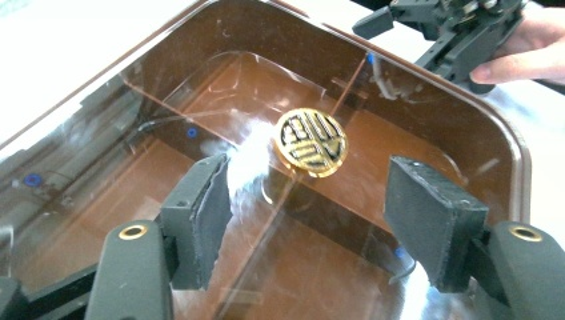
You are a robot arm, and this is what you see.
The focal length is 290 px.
Query: closer one? the point at (x=219, y=27) / the point at (x=157, y=48)
Result: the point at (x=157, y=48)
Query: How far does the camera sit from the point at (x=412, y=95)? Measure in mm. Roughly is fine.
Result: 225 millimetres
Query: Is distance camera to the point at (x=369, y=296) smaller than 300 millimetres?
Result: yep
Query: I want to know how far the point at (x=564, y=158) is from the camera. Measure in mm. Roughly is fine.
Result: 278 millimetres
Query: Along the viewing direction, how far away is the point at (x=192, y=32)? Measure in mm. Roughly is fine.
Result: 218 millimetres
Query: The point at (x=21, y=202) — depth? Measure in mm. Roughly is fine.
Result: 159 millimetres
